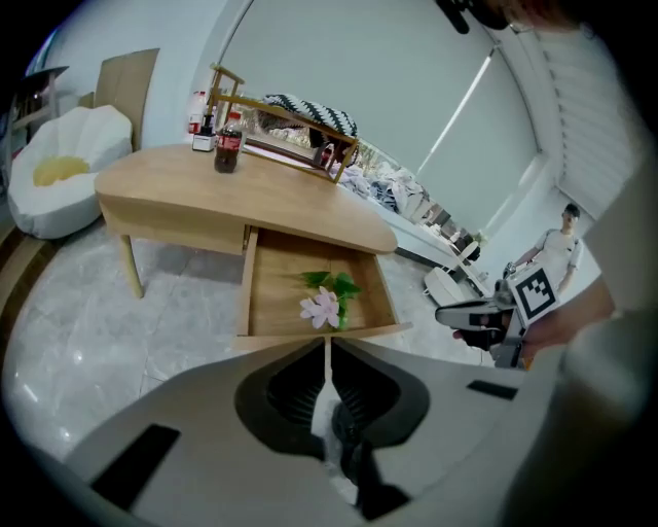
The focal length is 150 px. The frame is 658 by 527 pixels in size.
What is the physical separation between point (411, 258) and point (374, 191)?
95.9 centimetres

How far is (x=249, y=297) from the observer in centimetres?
22.5

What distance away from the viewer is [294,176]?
0.55 metres

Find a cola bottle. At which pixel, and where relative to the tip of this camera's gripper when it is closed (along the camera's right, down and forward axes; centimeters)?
[228,145], offset (-25.5, -34.3, 18.2)

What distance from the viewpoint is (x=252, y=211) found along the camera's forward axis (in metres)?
0.28

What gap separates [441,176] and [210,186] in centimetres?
179.8

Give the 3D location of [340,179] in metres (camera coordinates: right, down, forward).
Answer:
(0.093, -0.612, 1.066)

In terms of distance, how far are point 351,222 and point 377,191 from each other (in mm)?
1052

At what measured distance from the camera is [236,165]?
416 millimetres

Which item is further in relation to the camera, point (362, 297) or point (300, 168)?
point (300, 168)

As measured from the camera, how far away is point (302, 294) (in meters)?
0.34

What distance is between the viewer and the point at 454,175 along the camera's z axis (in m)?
1.20

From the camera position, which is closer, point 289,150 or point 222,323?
point 222,323

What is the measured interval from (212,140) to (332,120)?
1.541 ft

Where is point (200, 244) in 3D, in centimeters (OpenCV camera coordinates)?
(-30.3, -4.2, 30.8)

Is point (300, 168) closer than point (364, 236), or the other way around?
point (364, 236)

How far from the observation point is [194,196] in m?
0.23

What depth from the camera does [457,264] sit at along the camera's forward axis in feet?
6.65
